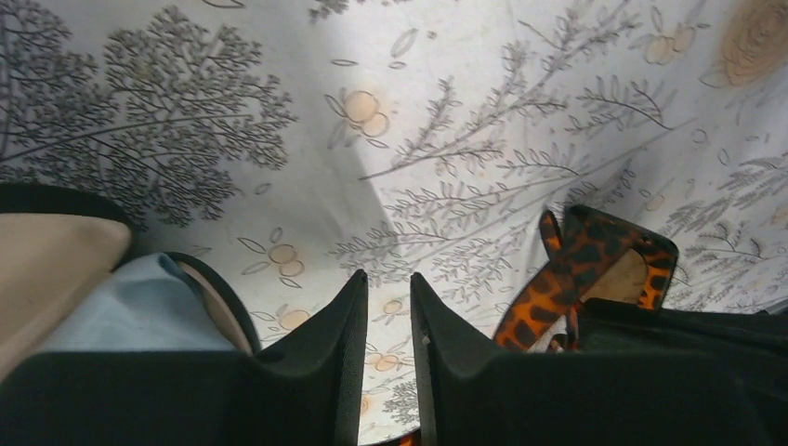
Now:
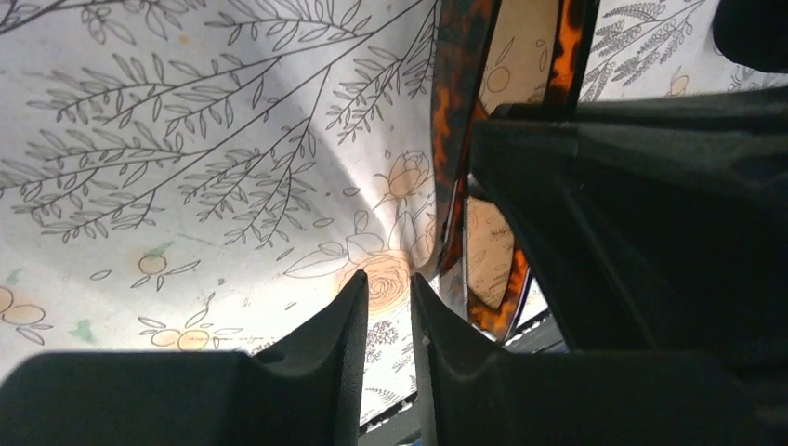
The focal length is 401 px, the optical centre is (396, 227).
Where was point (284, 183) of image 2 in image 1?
[494, 261]
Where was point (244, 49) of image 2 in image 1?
[511, 180]
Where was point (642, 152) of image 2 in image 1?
moved
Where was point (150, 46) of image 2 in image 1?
[462, 177]
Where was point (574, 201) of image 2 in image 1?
moved
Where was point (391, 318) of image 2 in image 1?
hidden
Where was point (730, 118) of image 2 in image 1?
moved
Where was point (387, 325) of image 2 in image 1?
hidden
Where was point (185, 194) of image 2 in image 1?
[434, 264]
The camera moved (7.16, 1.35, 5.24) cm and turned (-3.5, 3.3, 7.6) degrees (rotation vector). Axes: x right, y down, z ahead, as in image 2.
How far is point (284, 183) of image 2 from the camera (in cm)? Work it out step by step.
Same point in image 1: (494, 261)
Lens distortion: small
With the camera's turn undone = (494, 261) rotated by (3.5, -3.3, -7.6) degrees = (472, 225)
Disparity in x = 472 − 284 = 188 px
Pixels from centre = 472 − 396 = 76 px
Depth = (focal length × move right − pixels from centre × move ahead) / disparity = (401 × 7.16 − 76 × 5.24) / 188 = (2871.16 − 398.24) / 188 = 2472.92 / 188 = 13.2 cm
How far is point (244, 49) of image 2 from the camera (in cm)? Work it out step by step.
Same point in image 1: (511, 180)
Lens distortion: small
With the camera's turn undone = (511, 180) rotated by (3.5, -3.3, -7.6) degrees = (479, 143)
Disparity in x = 479 − 244 = 235 px
Pixels from centre = 479 − 396 = 83 px
Depth = (focal length × move right − pixels from centre × move ahead) / disparity = (401 × 7.16 − 83 × 5.24) / 235 = (2871.16 − 434.92) / 235 = 2436.24 / 235 = 10.4 cm
